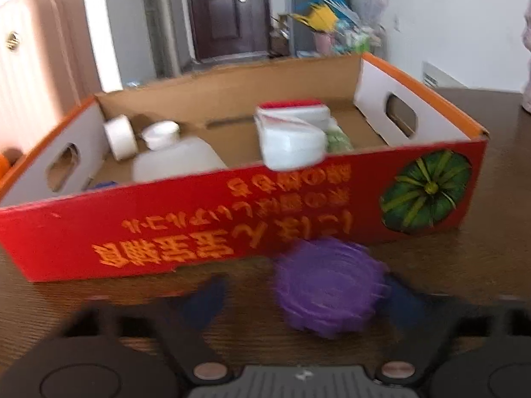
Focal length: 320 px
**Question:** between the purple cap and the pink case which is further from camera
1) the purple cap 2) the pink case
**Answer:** 2

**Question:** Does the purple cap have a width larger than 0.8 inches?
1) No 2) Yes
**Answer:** 2

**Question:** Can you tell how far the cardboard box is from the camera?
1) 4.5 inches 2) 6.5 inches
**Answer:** 2

